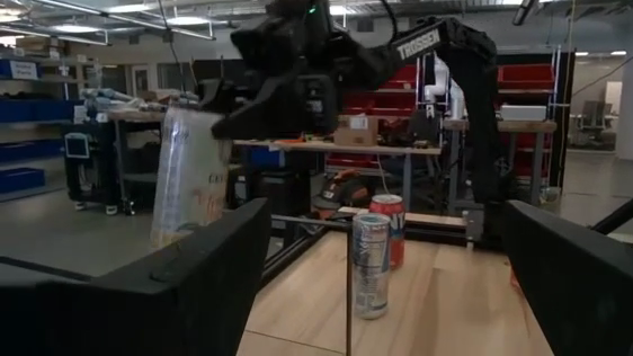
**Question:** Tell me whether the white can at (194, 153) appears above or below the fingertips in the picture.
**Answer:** above

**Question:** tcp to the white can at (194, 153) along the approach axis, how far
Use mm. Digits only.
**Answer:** 187

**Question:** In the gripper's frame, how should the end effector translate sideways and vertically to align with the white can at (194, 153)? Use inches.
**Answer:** left 5.9, down 1.8

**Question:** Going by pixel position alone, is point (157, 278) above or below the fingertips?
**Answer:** below

